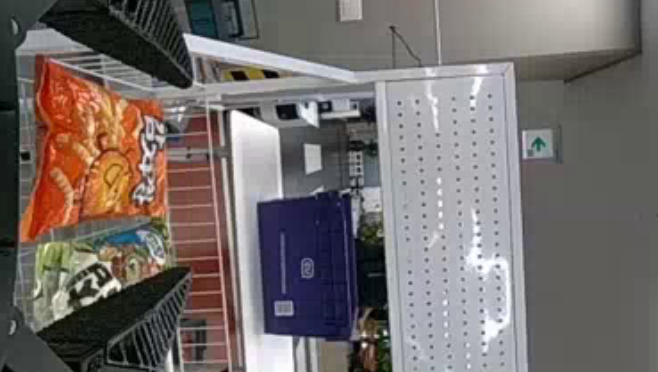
Pick the farther one: the spot at (x=305, y=205) or the green bag located at (x=98, y=266). -> the spot at (x=305, y=205)
Identify whichever of the spot at (x=329, y=292) and the orange bag located at (x=98, y=155) lies farther from the camera. -> the spot at (x=329, y=292)
Next: the spot at (x=43, y=43) or the spot at (x=633, y=323), which is closer to the camera? -> the spot at (x=43, y=43)
As seen in the photo, which lies farther from the camera: the spot at (x=43, y=105) or the spot at (x=585, y=68)? -> the spot at (x=585, y=68)
